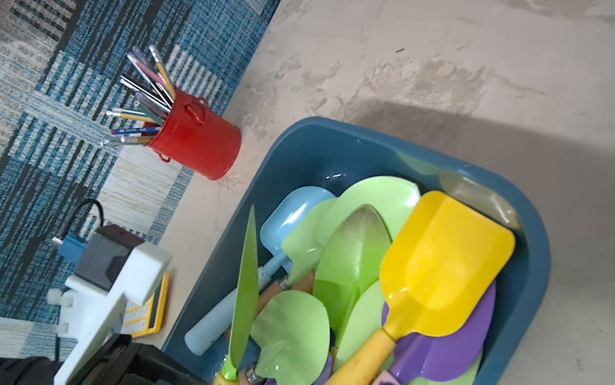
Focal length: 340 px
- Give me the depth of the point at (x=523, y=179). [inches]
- Maybe 9.8 inches.
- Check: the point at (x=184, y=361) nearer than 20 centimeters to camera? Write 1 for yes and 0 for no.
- 0
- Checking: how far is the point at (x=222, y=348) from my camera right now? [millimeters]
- Approximately 365 millimeters.
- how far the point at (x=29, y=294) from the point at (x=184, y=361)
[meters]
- Somewhere around 0.431 meters.
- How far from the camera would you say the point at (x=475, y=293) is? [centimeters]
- Roughly 22.2 centimeters.
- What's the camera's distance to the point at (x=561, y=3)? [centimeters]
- Roughly 27.8 centimeters.
